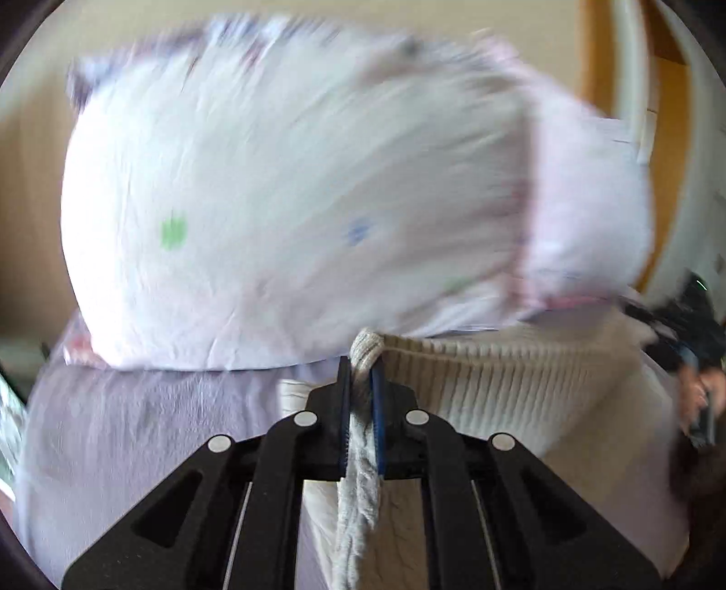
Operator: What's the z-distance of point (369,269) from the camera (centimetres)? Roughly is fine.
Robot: I'd say 24 centimetres.
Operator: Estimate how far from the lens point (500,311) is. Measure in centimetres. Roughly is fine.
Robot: Somewhere near 34 centimetres.
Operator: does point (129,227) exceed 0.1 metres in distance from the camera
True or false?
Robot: True.
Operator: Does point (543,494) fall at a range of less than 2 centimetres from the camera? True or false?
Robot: False.
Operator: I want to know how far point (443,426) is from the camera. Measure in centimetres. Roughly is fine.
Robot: 7 centimetres, roughly.
